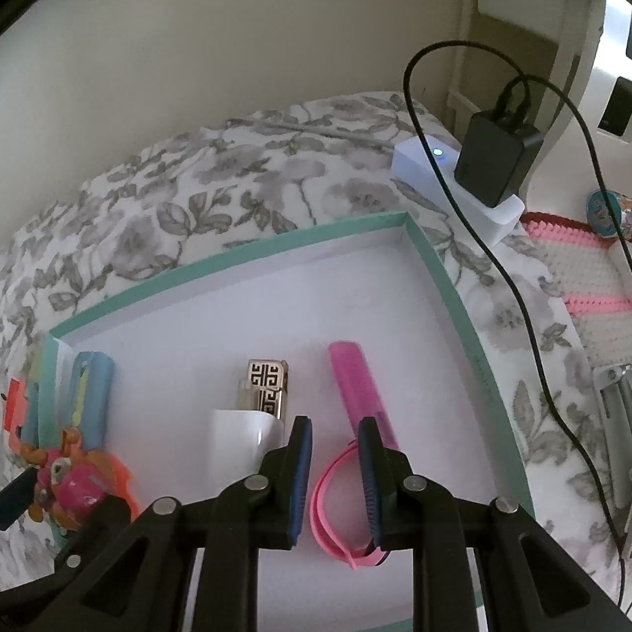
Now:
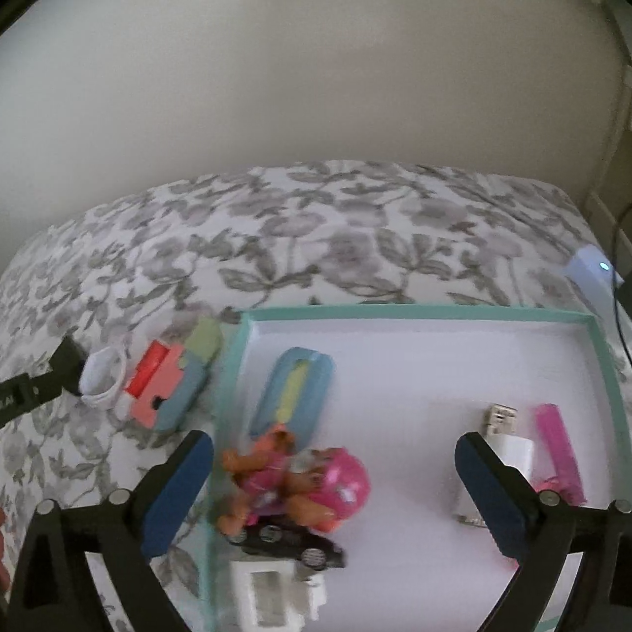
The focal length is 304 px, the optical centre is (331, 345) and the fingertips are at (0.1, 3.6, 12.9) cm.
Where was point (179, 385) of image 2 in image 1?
[27, 412]
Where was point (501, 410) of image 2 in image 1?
[260, 366]
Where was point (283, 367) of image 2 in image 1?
[74, 374]
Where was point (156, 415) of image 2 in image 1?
[20, 442]
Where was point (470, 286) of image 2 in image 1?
[251, 228]
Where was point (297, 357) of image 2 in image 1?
[82, 361]
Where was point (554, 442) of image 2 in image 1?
[349, 392]
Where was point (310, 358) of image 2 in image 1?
[88, 359]
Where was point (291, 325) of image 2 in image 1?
[85, 331]
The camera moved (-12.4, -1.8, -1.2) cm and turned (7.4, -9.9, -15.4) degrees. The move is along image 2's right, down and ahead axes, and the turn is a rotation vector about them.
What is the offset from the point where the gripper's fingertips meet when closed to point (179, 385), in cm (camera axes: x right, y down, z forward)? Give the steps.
Match in image 1: (27, 412)
Lens distortion: too large to triangulate
Estimated depth: about 20.1 cm
Right of the camera: about -11.1 cm
Down from the camera: about 2.9 cm
Offset = (right, down, depth) - fingertips = (-11.1, 2.9, 20.1) - (0.1, 3.6, 12.9) = (-11.2, -0.7, 7.2) cm
Would the fingertips close on that exact spot? no
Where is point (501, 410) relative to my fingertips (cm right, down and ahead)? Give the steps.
Match in image 1: (260, 366)
Lens distortion: too large to triangulate
Estimated depth: about 17.0 cm
Right of the camera: about 10.9 cm
Down from the camera: about 4.1 cm
Offset = (right, down, depth) - fingertips = (10.9, 4.1, 17.0) - (0.1, 3.6, 12.9) = (10.8, 0.5, 4.1) cm
Would the fingertips close on that exact spot? no
